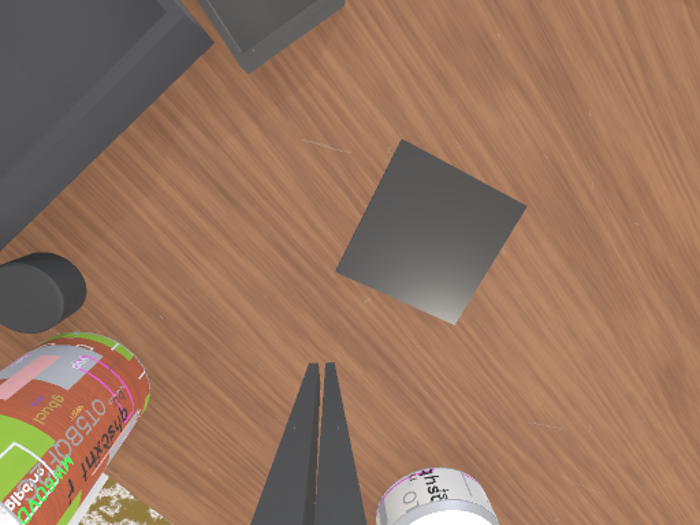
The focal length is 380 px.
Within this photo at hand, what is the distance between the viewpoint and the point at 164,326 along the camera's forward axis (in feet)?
0.764

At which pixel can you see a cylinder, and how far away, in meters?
(38, 291), 0.198 meters

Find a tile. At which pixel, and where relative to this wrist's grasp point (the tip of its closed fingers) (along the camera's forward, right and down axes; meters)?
(429, 234), offset (0.086, 0.057, -0.056)

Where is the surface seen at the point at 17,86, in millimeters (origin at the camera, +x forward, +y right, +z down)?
(188, -165, -87)

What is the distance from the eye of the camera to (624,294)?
24.9 cm

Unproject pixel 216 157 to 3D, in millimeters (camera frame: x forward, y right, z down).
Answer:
(207, -73, -57)

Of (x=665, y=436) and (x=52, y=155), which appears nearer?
(x=52, y=155)

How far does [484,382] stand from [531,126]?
16.6 cm

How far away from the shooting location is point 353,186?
0.710ft

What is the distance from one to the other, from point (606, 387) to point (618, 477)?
3.43 inches

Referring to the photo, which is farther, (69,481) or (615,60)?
(615,60)

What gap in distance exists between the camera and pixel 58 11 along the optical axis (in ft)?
0.591

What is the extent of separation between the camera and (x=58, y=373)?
0.189 meters

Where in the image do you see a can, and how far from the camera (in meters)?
(64, 423), 0.172 meters

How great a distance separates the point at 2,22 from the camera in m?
0.180

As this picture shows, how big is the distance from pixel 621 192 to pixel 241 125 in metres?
0.225

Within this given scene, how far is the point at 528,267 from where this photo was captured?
0.782ft

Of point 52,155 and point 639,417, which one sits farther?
point 639,417

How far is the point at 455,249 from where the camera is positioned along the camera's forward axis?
22.8cm

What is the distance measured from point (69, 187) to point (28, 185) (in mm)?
34
